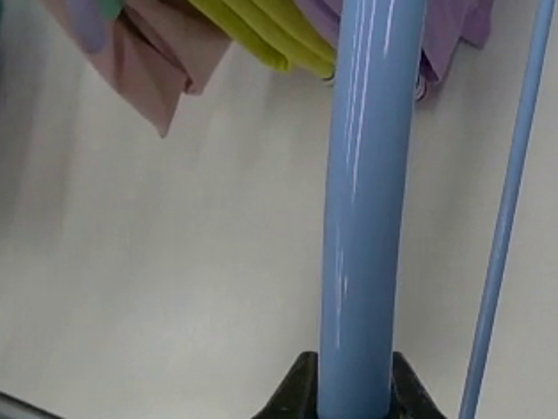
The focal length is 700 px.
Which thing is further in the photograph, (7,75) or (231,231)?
(7,75)

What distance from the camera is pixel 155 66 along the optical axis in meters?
0.466

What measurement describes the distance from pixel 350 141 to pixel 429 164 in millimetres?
464

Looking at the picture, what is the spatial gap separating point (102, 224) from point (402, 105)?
57.8 cm

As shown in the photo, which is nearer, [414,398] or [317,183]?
[414,398]

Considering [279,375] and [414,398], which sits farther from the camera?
[279,375]

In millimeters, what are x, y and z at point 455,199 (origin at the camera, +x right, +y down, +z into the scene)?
(136, -8, 527)

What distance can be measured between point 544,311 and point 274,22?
0.270 metres

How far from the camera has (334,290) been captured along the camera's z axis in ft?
0.320

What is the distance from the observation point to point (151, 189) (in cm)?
63.4

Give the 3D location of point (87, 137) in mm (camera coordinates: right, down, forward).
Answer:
(-173, -64, 677)

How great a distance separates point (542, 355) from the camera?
1.542 ft

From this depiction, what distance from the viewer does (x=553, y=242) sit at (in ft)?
1.607

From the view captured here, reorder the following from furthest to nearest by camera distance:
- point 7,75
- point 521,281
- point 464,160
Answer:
point 7,75
point 464,160
point 521,281

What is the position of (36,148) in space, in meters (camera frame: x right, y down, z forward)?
(-0.225, -0.056, 0.696)

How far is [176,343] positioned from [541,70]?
1.199 ft

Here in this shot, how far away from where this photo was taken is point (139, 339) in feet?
1.957

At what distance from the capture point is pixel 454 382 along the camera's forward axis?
488mm

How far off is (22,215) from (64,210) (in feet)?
0.151

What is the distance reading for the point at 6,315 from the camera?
25.80 inches

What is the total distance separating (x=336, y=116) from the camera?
0.311ft

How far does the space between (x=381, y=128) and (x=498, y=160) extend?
1.507 ft

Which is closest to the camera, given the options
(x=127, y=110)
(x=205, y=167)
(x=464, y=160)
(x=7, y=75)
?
(x=464, y=160)
